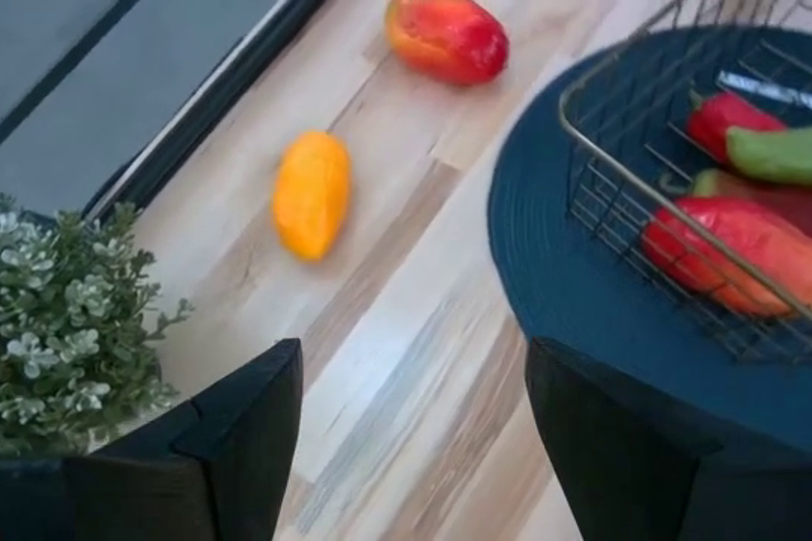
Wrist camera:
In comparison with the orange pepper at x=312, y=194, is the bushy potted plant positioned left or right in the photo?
left
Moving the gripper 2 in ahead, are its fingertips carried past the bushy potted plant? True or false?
false
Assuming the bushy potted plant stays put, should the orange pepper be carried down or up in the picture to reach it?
down
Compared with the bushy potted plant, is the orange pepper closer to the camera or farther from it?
farther
